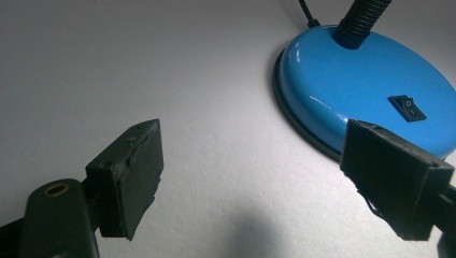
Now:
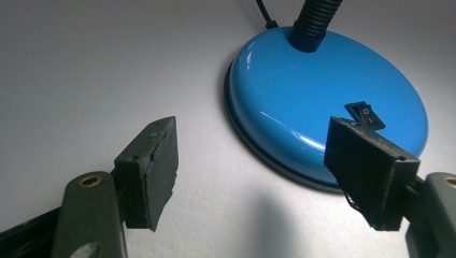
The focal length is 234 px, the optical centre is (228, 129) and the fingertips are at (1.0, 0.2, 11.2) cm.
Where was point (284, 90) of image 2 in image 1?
[331, 81]
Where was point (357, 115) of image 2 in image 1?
[400, 107]
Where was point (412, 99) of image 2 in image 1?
[451, 96]
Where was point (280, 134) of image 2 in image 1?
[326, 116]
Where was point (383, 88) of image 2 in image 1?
[423, 85]
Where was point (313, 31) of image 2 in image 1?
[358, 29]
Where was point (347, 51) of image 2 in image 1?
[389, 50]
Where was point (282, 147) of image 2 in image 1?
[328, 128]
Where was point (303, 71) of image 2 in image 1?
[348, 65]
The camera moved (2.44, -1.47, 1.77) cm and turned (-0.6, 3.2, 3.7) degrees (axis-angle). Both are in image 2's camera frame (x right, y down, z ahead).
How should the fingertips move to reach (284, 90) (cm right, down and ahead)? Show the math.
Same point in image 1: (331, 81)
Lens distortion: small
Corrected for the turn = (331, 81) rotated by (0.6, -3.2, -3.7) degrees = (313, 74)
Disparity in x = 313 − 284 = 29 px
Pixels from centre = 313 − 228 = 85 px
Depth = (focal length × move right − pixels from centre × move ahead) ÷ disparity = (234 × 2.44 − 85 × 1.77) ÷ 29 = (570.96 − 150.45) ÷ 29 = 420.51 ÷ 29 = 14.5 cm
Right of the camera = (x − centre x) × depth ÷ focal length = (284 − 228) × 14.5 ÷ 234 = 3.5 cm
Down from the camera = (y − centre y) × depth ÷ focal length = (90 − 129) × 14.5 ÷ 234 = -2.4 cm
Offset = (right, down, depth) − fingertips = (3.5, -2.4, 14.5) − (1.0, 0.2, 11.2) = (2.5, -2.6, 3.3) cm
Would closing now pinch that exact spot? no
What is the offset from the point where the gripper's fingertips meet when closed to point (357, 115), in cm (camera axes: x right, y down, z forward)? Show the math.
Same point in image 1: (400, 107)
Lens distortion: small
Corrected for the turn = (400, 107) rotated by (0.6, -3.2, -3.7) degrees = (379, 95)
Disparity in x = 379 − 357 = 22 px
Pixels from centre = 379 − 228 = 151 px
Depth = (focal length × move right − pixels from centre × move ahead) ÷ disparity = (234 × 2.44 − 151 × 1.77) ÷ 22 = (570.96 − 267.27) ÷ 22 = 303.69 ÷ 22 = 13.8 cm
Right of the camera = (x − centre x) × depth ÷ focal length = (357 − 228) × 13.8 ÷ 234 = 7.6 cm
Down from the camera = (y − centre y) × depth ÷ focal length = (115 − 129) × 13.8 ÷ 234 = -0.8 cm
Offset = (right, down, depth) − fingertips = (7.6, -0.8, 13.8) − (1.0, 0.2, 11.2) = (6.6, -1.0, 2.6) cm
Would closing now pinch that exact spot? no
